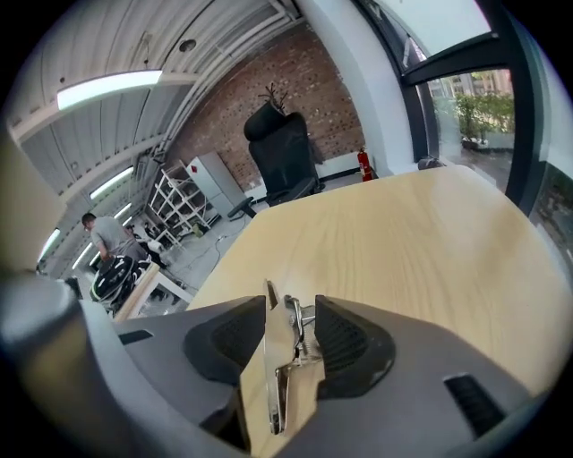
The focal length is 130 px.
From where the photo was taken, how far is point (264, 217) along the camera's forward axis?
1.381 feet

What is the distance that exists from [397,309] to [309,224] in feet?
0.684

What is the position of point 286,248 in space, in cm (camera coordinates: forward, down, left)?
(25.4, 3.4, 0.3)

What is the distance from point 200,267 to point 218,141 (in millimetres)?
2483

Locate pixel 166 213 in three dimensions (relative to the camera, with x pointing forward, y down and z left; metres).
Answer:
(3.788, -0.590, 4.242)

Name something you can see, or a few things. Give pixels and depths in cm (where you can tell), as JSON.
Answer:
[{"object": "metal clip", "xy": [284, 359]}, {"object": "bench", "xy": [403, 242], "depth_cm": 14.6}]

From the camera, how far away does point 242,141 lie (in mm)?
2264

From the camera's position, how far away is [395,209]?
193 millimetres

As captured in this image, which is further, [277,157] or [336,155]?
[336,155]

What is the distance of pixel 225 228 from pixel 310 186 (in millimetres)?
2734

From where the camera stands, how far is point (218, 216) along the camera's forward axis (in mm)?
3526

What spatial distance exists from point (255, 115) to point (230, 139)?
209.6cm

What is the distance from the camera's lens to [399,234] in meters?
0.157

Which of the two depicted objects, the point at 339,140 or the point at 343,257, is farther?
the point at 339,140

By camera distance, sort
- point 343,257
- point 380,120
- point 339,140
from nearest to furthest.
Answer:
point 343,257 < point 380,120 < point 339,140

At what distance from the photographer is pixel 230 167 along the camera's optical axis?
272.3 centimetres

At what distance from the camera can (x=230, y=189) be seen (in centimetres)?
274.4

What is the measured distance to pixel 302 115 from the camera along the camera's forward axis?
611 millimetres
